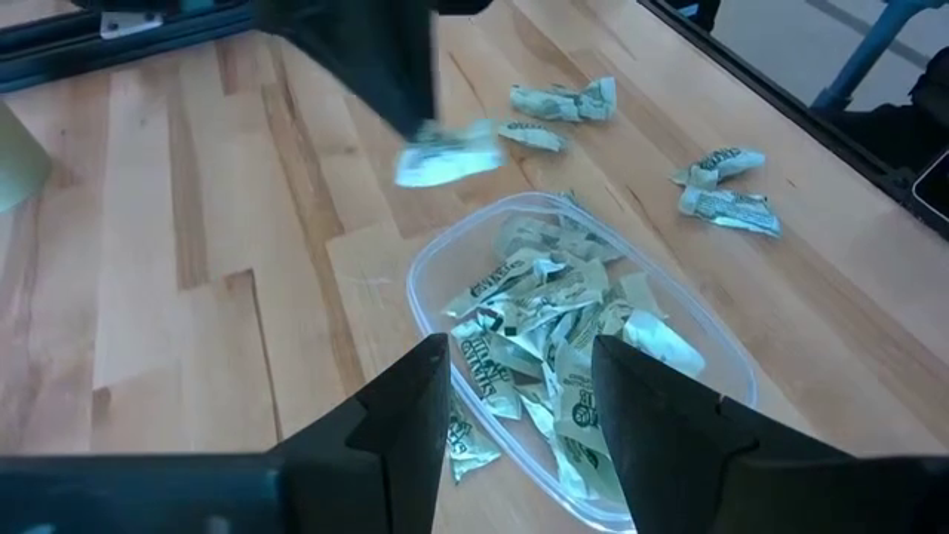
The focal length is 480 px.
Suppose the robot wants the pale wrapper near (x=650, y=335) to leave its view as fast as possible. Should it rotate the camera right or left?
left
Viewed in portrait after an anticlockwise quarter-turn, does the packet near (x=733, y=209) lie toward the bottom or top?
top
